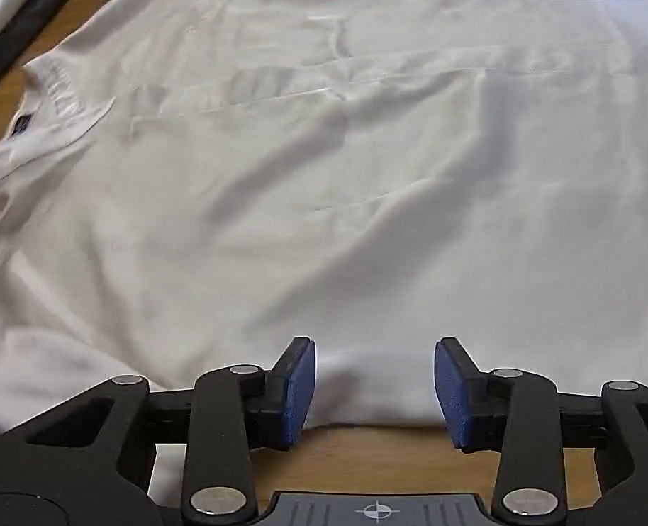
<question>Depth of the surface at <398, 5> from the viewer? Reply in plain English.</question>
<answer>Approximately 40.1 cm.</answer>
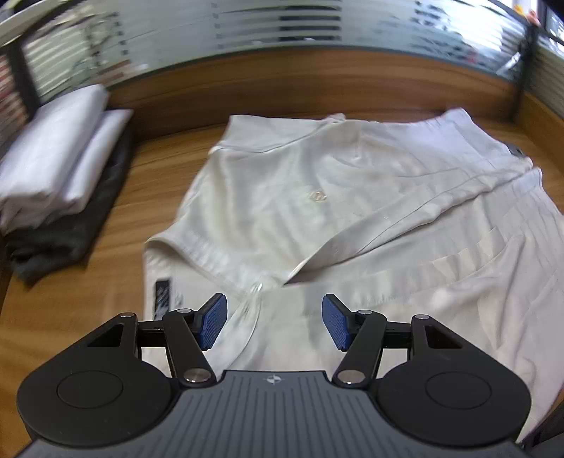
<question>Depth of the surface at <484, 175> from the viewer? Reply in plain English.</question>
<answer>Approximately 33.9 cm.</answer>
